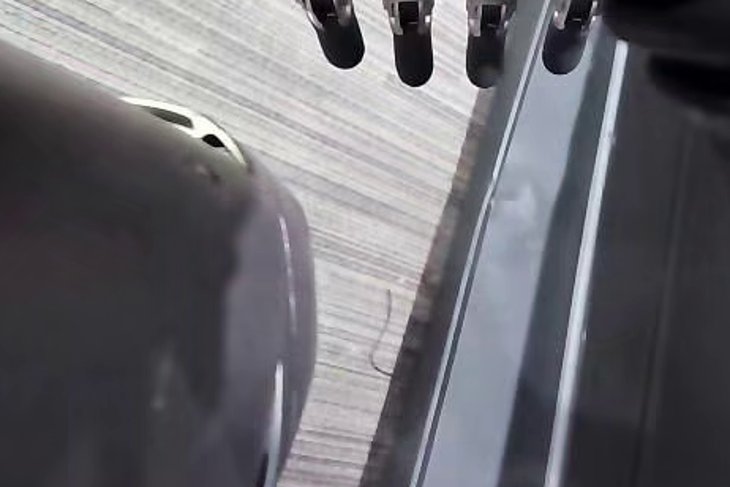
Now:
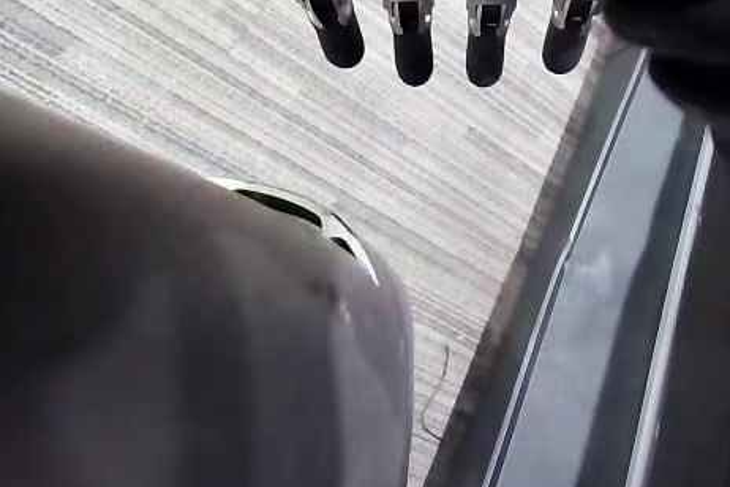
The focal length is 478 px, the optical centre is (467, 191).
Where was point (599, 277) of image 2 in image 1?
[523, 210]
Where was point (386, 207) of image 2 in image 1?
[311, 164]
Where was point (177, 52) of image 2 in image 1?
[52, 19]
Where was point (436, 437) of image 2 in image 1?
[387, 374]
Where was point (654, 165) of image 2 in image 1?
[570, 97]
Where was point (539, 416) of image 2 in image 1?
[477, 341]
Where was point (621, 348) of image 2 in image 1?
[548, 271]
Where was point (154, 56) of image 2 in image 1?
[26, 25]
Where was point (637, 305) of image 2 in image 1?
[561, 231]
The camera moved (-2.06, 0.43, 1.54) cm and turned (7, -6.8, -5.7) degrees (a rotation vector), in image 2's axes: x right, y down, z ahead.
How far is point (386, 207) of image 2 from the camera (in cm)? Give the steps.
Same point in image 1: (311, 164)
Lens distortion: small
Without the rotation = (311, 164) rotated by (-7, 6.8, 5.7) degrees = (372, 210)
Disparity in x = 372 - 386 = -14 px
Pixels from centre = 372 - 467 = -95 px
Depth = (focal length × move right - pixels from centre × move ahead) / disparity = (478 × (-2.06) - (-95) × 1.54) / (-14) = (-984.68 - (-146.3)) / (-14) = -838.38 / (-14) = 59.9 cm
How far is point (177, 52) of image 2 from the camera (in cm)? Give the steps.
Same point in image 1: (52, 19)
Lens distortion: small
Without the rotation = (52, 19) rotated by (-7, 6.8, 5.7) degrees = (169, 61)
Disparity in y = 61 - 52 = 9 px, too small to triangulate
Depth ≈ 53.1 cm
